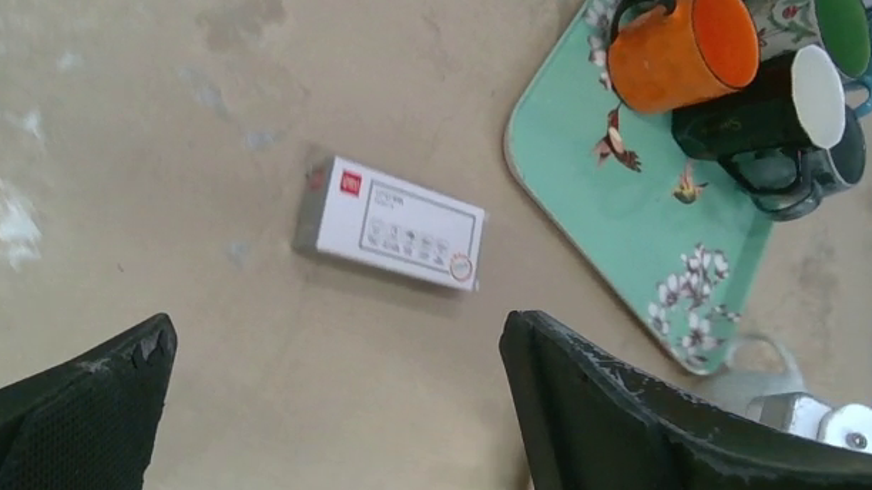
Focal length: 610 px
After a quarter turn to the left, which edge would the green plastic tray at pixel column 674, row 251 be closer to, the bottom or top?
top
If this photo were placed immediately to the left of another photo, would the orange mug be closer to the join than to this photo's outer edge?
yes
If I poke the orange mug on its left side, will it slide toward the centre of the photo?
no
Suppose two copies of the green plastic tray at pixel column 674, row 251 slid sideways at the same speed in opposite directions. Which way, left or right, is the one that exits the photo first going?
right
